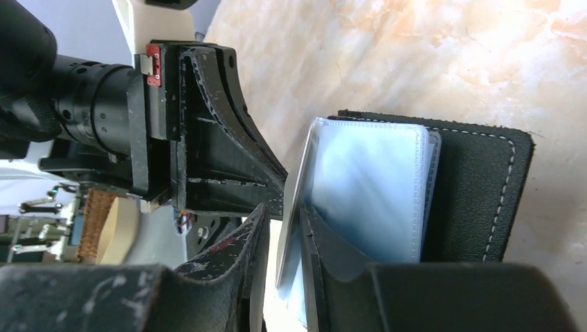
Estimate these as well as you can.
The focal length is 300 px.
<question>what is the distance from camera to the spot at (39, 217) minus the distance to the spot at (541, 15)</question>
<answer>97.1in</answer>
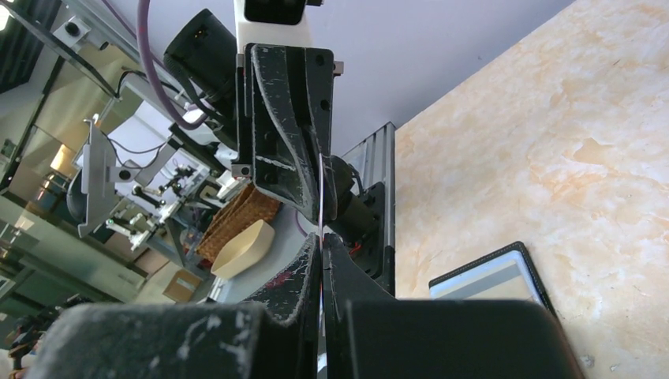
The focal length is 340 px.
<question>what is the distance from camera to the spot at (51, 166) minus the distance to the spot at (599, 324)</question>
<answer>153.9in</answer>
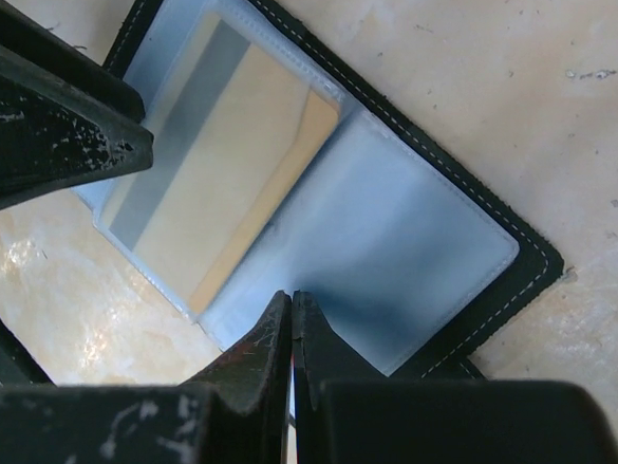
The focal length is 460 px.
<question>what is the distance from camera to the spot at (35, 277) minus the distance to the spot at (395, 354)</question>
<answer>2.5in</answer>
